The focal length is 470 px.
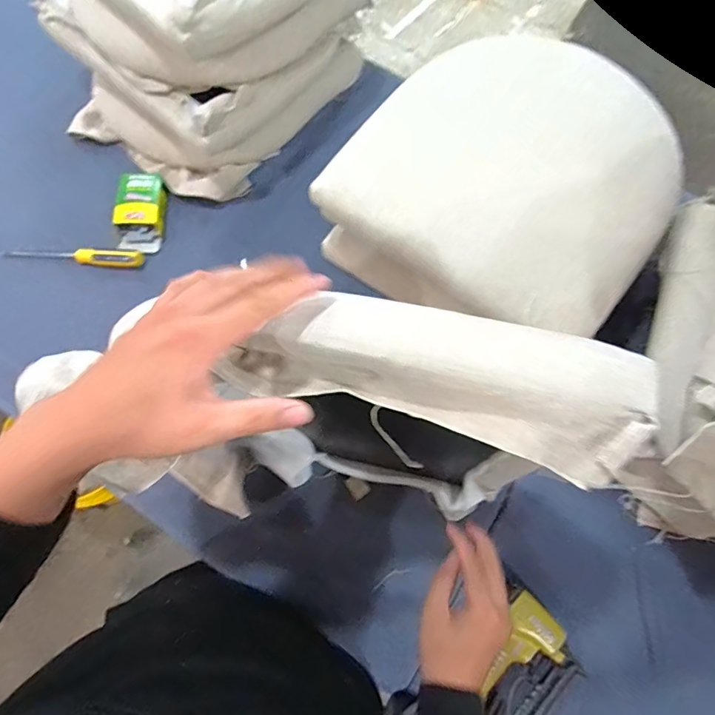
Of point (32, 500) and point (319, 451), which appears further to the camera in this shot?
point (319, 451)

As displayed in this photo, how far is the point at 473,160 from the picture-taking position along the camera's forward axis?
2.177 ft

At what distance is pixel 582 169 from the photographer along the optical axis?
66.2 cm

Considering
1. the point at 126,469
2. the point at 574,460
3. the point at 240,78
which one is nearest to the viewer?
the point at 574,460

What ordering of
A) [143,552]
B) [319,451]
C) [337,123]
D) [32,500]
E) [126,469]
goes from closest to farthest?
[32,500], [126,469], [319,451], [337,123], [143,552]

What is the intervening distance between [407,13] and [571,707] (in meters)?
2.64

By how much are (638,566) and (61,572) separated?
1.41 m

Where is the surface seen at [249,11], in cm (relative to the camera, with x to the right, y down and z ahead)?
(-16.0, -51.1, 70.0)

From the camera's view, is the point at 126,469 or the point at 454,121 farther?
the point at 454,121

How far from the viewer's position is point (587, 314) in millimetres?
625

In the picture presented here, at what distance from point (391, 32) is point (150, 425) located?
2.43 m

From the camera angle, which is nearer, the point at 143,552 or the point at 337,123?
the point at 337,123

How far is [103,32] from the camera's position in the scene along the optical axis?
825 millimetres

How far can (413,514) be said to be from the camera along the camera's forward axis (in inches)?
27.82

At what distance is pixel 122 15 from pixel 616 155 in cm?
79.1

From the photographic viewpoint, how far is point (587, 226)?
0.64 meters

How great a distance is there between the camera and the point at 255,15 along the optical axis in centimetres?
72.0

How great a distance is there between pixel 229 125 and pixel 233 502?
61.1 cm

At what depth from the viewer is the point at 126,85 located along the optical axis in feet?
2.72

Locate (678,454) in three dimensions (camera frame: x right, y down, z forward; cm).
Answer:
(36.4, 11.0, 53.7)

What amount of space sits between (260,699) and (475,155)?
0.67 meters

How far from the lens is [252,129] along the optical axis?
0.88 meters

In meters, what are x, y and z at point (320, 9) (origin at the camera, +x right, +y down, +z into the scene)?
(-0.066, -0.614, 0.836)
